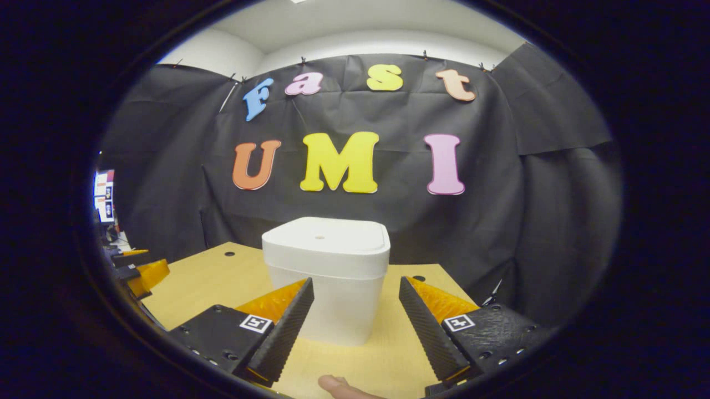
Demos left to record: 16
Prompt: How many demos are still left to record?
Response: 16 demos

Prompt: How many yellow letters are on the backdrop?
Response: There are two yellow letters.

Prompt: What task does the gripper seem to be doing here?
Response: It seems to be lining up to handle the white lidded container on the table.

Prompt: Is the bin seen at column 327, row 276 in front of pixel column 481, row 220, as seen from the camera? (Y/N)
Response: Y

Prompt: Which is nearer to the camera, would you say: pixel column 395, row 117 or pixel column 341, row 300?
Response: pixel column 341, row 300

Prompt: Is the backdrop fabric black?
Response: Yes, it's black.

